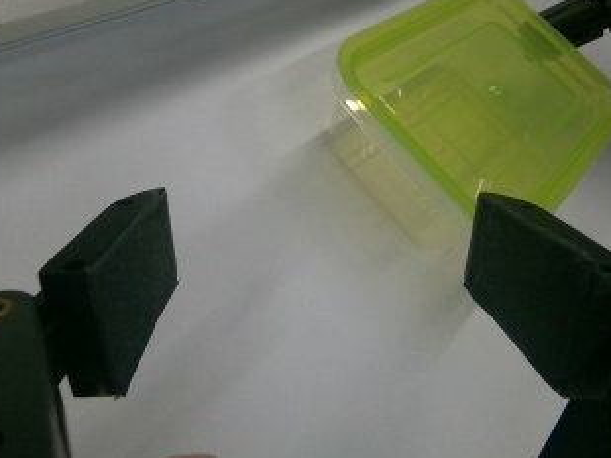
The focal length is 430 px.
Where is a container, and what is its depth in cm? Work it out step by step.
Position in the image: (480, 101)
Edges: (368, 27), (559, 203)
Apparent size = √((559 − 368)² + (203 − 27)²) = 260 px
True size ≈ 11.4 cm
Distance from the camera = focal length × true size ÷ apparent size = 430 × 11.4 ÷ 260 = 18.9 cm
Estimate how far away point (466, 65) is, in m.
0.21
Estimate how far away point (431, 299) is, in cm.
19.5
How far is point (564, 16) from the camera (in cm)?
24.3
